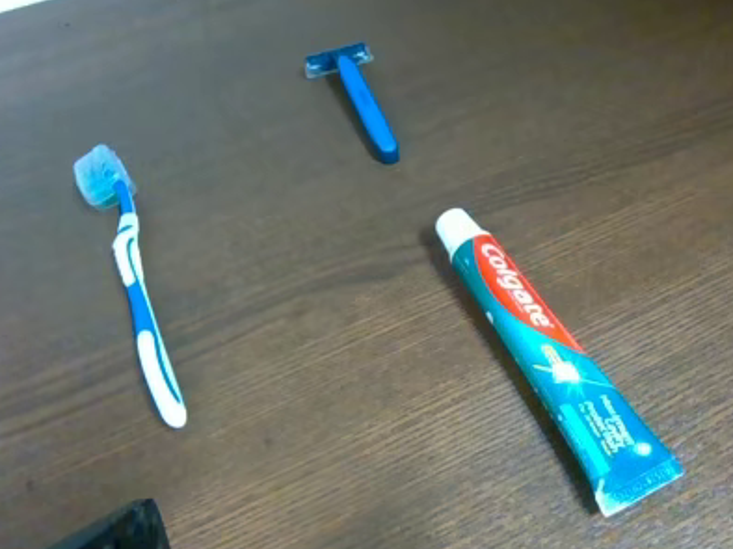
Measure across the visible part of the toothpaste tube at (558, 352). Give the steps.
Physical size ≈ 12.4 cm
Opposite edges: (485, 231), (645, 496)
Size in pixels = sqrt((645 - 485)^2 + (496 - 231)^2) = 310 px
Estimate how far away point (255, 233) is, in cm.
30.2
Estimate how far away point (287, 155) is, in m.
0.339
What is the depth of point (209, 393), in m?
0.247
